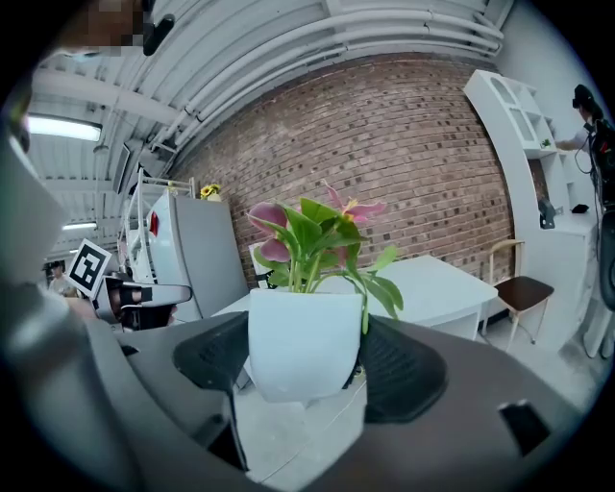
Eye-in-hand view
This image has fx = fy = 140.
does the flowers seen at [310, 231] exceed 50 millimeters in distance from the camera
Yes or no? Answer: yes
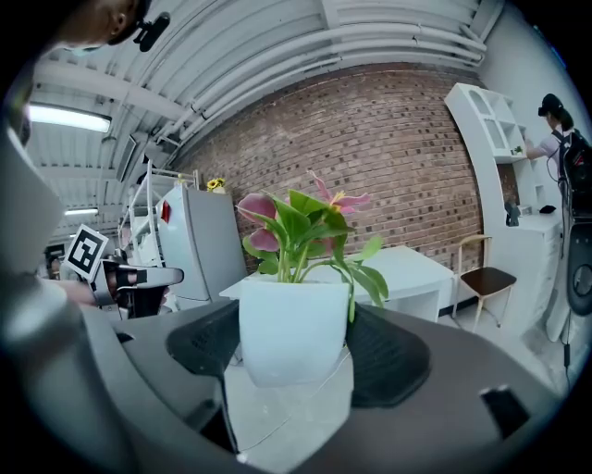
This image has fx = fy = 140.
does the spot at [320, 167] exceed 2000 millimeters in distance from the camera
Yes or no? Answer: no
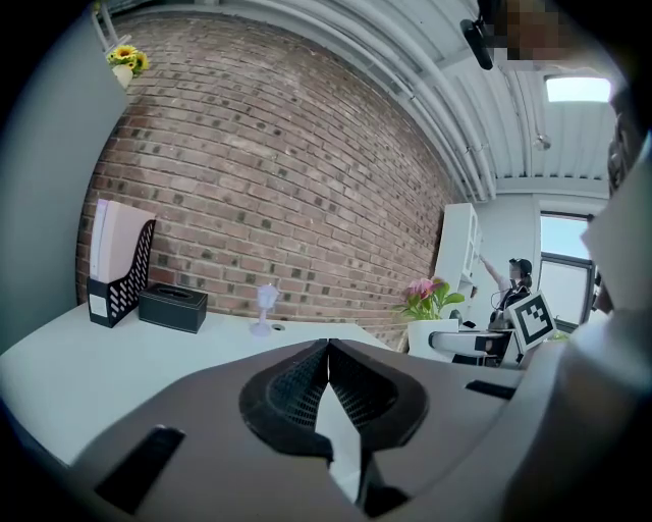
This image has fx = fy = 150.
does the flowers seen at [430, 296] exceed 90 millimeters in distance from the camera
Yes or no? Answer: yes
